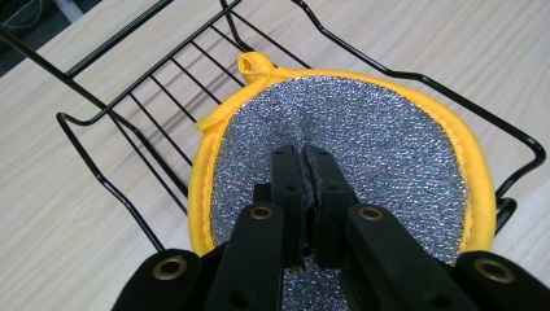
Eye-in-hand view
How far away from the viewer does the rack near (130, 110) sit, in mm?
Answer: 216 mm.
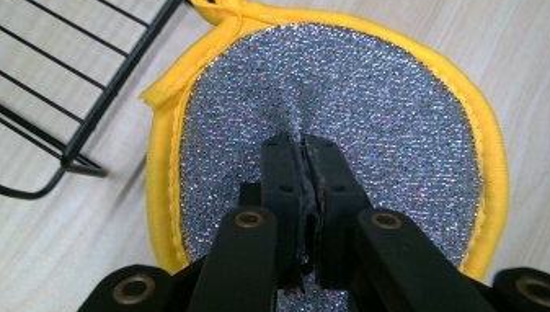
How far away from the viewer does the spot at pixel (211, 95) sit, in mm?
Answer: 144 mm.
